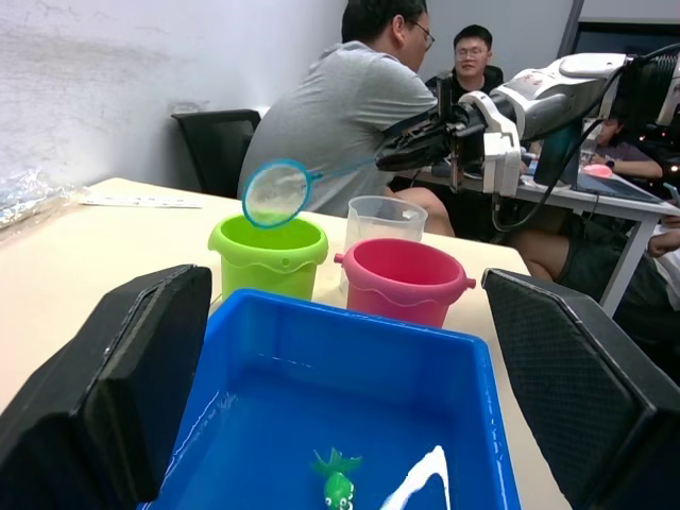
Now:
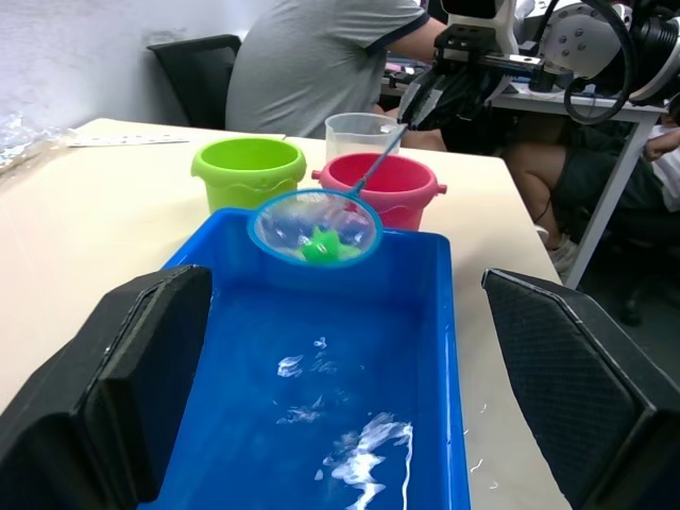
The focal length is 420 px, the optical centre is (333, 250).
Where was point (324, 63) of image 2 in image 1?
[341, 143]
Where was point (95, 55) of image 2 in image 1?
[120, 119]
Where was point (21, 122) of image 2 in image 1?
[37, 177]
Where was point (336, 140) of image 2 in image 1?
[359, 223]
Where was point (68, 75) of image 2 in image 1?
[92, 136]
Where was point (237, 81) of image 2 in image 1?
[254, 153]
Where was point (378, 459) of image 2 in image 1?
out of view
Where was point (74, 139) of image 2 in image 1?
[87, 197]
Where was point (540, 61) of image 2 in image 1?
moved
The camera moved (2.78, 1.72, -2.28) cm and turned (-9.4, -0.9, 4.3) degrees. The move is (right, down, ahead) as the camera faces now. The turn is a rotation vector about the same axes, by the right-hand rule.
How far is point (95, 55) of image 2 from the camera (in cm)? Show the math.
Match in image 1: (120, 119)
Lens distortion: small
Without the rotation = (120, 119) rotated by (9.4, 0.9, -4.3) degrees = (102, 58)
Parallax in x = 102 - 95 = 7 px, too small to triangulate
Depth by eye: about 82.9 cm
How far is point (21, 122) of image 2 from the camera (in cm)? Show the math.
Match in image 1: (37, 177)
Lens distortion: small
Without the rotation = (37, 177) rotated by (9.4, 0.9, -4.3) degrees = (28, 128)
Parallax in x = 28 - 21 = 7 px, too small to triangulate
Depth by eye: about 69.8 cm
